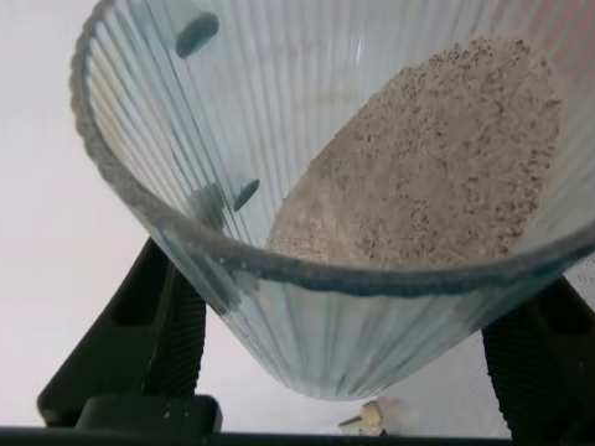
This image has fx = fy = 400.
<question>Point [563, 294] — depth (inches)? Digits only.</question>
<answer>3.3</answer>
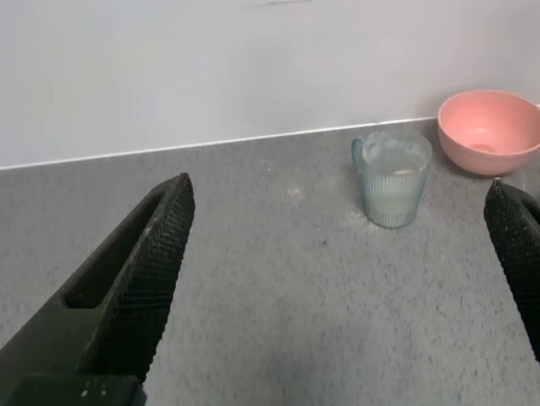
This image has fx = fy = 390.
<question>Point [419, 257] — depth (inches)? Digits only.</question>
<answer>18.7</answer>
